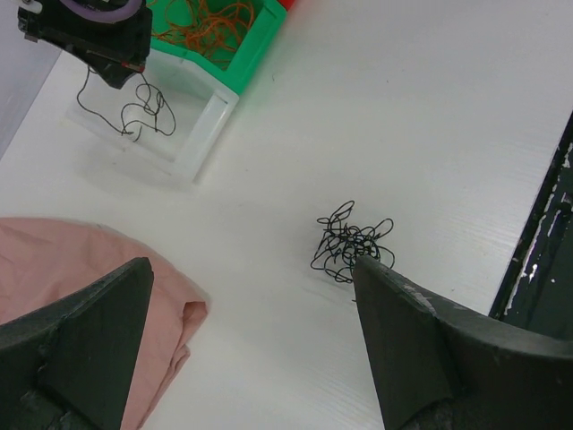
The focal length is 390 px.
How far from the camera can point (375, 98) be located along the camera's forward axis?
0.435 metres

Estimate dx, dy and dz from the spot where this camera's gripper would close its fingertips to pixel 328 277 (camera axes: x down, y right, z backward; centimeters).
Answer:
(4.4, 5.5, -24.8)

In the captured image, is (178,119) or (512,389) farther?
(178,119)

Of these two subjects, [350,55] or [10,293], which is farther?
[10,293]

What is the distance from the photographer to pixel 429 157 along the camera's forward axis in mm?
402

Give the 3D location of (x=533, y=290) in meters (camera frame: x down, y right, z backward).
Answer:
(0.065, 0.211, -0.346)

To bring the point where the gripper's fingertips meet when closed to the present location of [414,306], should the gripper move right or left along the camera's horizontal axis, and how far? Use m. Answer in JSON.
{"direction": "right", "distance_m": 0.044}

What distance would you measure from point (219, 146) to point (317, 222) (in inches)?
6.29

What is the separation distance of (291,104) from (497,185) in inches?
9.25

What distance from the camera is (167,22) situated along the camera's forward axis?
0.510 m

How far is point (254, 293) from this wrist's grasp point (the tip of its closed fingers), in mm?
273

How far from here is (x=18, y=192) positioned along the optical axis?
1.827 ft

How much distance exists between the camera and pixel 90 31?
12.01 inches

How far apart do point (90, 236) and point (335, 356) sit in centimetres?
31.3

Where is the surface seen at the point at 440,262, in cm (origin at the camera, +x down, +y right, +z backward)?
(4.5, 14.4, -37.3)

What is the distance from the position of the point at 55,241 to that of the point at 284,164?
305 millimetres

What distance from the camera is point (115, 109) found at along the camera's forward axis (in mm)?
510

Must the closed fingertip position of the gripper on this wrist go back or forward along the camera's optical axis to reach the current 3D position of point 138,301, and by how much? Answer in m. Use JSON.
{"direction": "back", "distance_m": 0.021}

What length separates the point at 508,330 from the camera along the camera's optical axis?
3.28 inches

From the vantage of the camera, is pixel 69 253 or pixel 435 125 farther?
pixel 69 253

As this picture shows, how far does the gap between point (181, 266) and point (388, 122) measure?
283 mm

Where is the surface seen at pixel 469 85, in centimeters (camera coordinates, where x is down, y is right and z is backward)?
(-13.3, 18.7, -41.0)

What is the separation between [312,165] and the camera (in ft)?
1.425

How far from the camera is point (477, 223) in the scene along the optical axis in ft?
1.227

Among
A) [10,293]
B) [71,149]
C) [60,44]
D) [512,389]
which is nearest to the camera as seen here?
[512,389]

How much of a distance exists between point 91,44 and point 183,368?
330 mm

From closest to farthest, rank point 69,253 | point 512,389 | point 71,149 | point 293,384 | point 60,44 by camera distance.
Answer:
point 512,389 → point 60,44 → point 293,384 → point 69,253 → point 71,149
